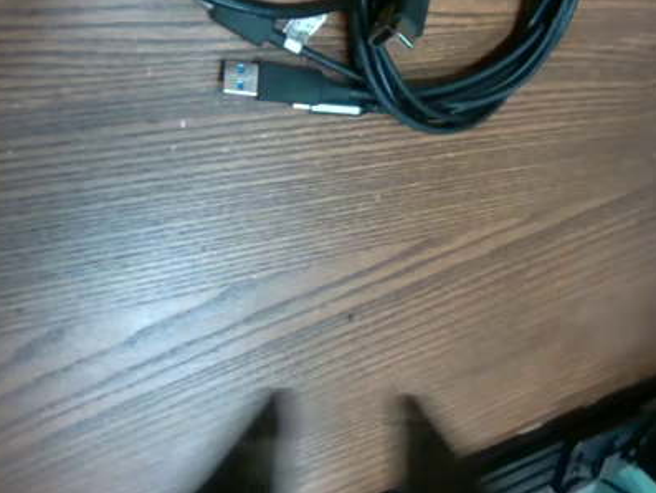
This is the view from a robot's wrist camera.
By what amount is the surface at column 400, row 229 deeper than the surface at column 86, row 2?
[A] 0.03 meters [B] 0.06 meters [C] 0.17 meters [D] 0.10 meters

[D]

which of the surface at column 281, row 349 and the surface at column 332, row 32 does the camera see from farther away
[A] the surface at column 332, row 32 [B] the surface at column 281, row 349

[B]

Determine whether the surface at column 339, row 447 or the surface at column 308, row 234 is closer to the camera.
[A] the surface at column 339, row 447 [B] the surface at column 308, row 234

[B]

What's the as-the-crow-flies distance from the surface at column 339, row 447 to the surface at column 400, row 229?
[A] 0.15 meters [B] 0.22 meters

[A]

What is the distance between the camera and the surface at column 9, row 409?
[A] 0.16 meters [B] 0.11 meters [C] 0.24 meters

[C]

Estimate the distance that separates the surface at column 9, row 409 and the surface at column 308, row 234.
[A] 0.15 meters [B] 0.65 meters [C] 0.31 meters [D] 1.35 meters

[A]

